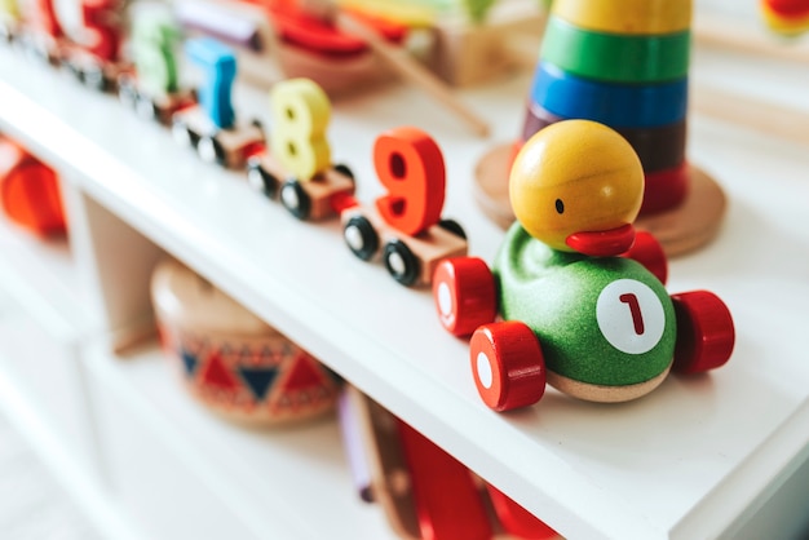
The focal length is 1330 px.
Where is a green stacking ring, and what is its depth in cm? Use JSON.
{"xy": [615, 53], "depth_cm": 59.1}
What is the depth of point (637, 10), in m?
0.582
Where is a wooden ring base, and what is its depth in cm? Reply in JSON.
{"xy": [658, 224], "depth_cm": 63.1}
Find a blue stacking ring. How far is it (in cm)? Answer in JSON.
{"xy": [609, 98], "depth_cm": 60.1}
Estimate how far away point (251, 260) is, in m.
0.621
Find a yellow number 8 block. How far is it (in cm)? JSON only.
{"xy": [300, 127], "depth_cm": 64.1}
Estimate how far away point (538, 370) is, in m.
0.518
